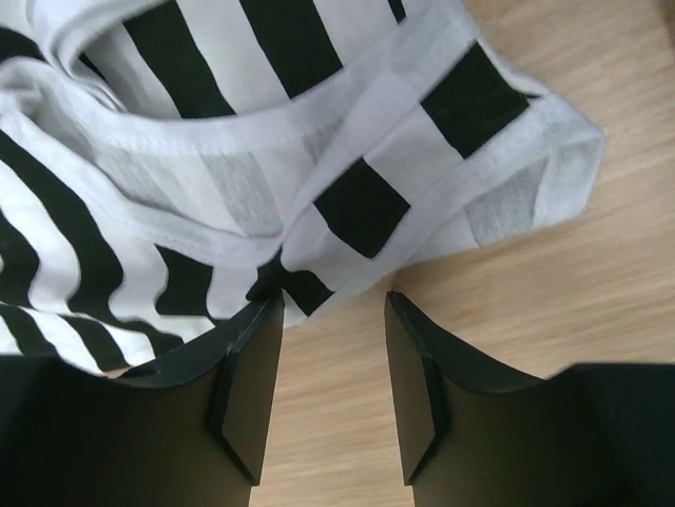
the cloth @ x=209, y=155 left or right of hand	left
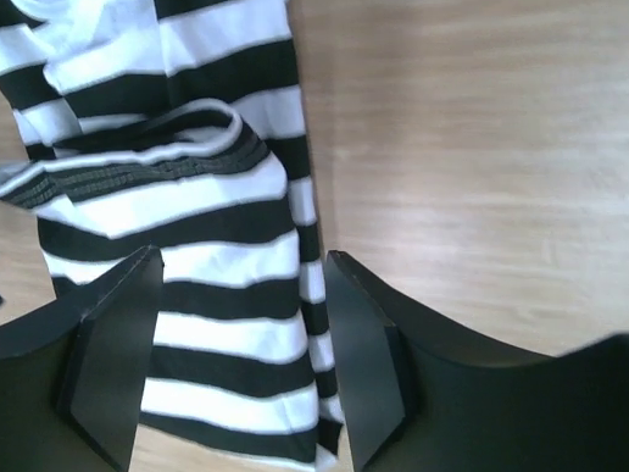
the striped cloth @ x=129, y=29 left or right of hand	left
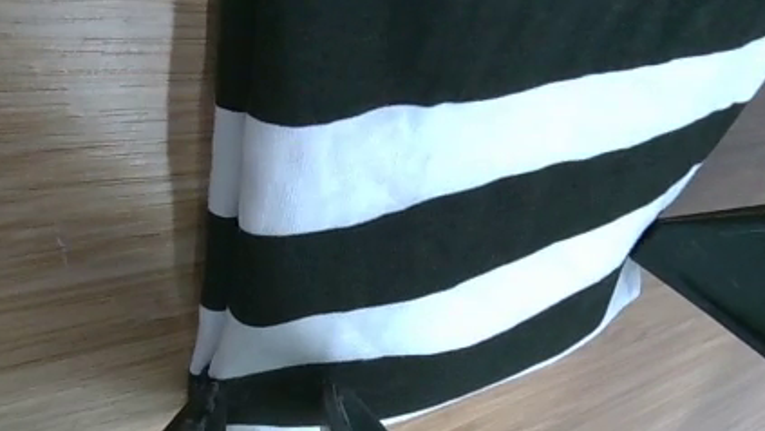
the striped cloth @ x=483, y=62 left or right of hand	right
